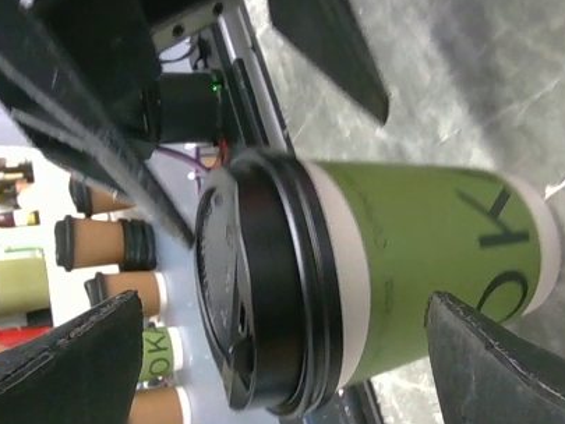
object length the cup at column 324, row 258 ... 128 millimeters
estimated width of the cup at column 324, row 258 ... 70 millimeters
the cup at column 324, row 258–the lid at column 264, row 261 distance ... 16 millimeters
